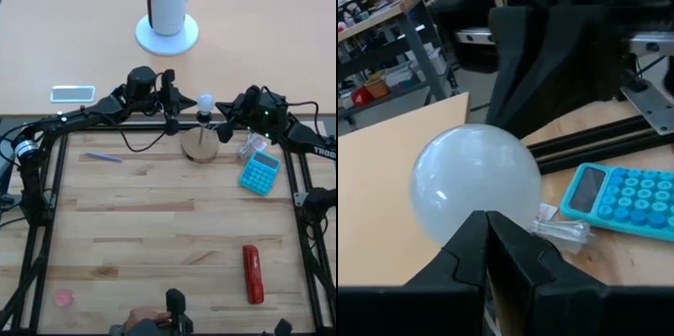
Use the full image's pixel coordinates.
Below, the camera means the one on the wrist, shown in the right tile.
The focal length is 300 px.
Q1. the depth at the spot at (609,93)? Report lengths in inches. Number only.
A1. 7.4

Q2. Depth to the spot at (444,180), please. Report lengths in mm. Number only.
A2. 116

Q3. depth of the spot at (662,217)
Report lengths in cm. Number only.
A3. 38.3

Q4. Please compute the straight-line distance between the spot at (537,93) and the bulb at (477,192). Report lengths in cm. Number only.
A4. 6.9

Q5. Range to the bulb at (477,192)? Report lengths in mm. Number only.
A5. 117

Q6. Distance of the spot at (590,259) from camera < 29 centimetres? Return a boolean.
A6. False

